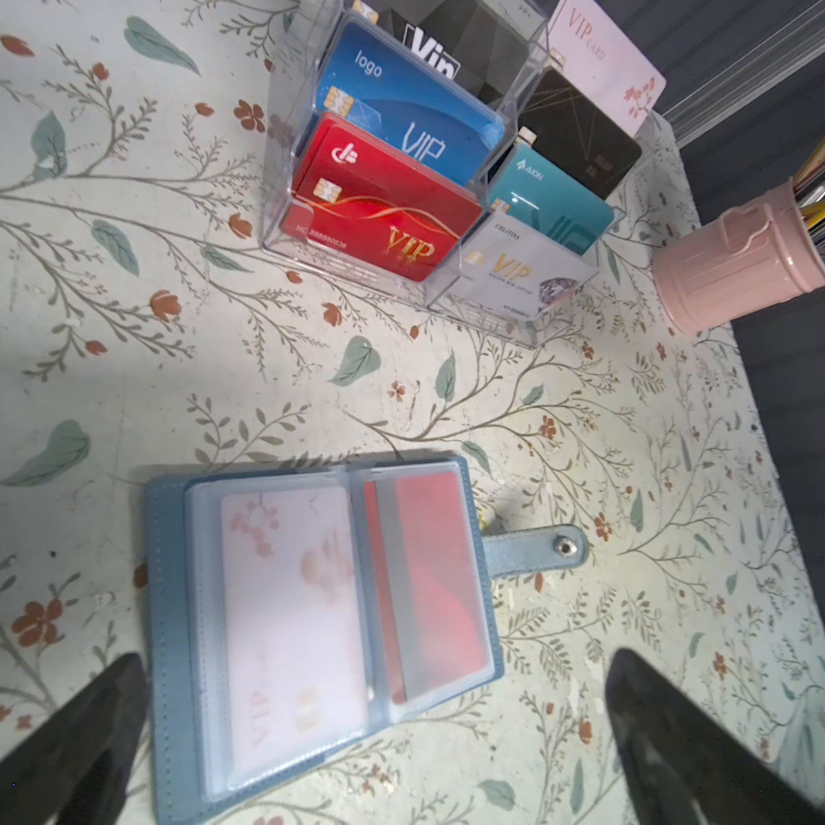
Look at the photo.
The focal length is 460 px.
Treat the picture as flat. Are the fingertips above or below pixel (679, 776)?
Above.
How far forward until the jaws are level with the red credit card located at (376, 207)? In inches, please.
Approx. 6.9 in.
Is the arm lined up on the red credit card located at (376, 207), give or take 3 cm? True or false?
False.
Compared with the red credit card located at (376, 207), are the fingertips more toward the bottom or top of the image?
Bottom.
